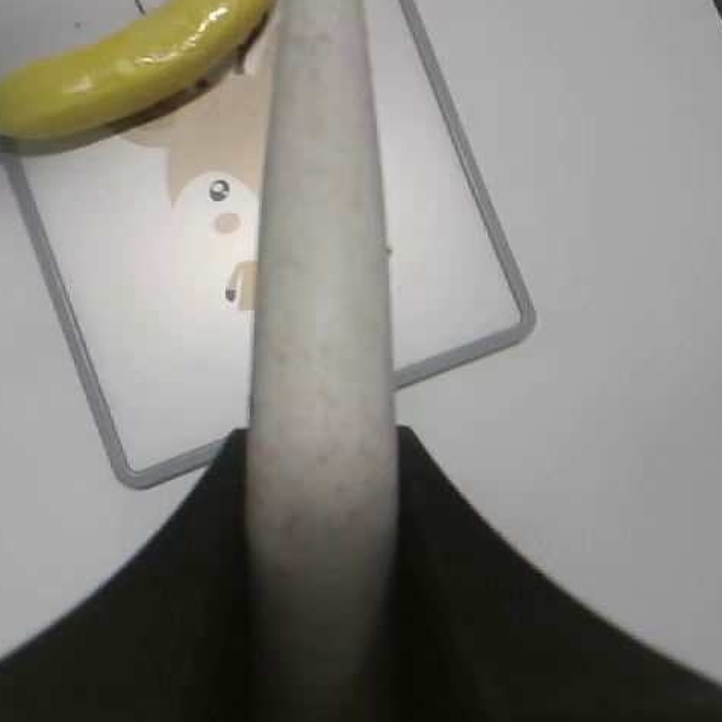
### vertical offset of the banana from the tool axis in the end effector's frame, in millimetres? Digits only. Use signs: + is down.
-33

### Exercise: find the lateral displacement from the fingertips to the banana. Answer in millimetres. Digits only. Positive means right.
-104

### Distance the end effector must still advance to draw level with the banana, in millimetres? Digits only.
267

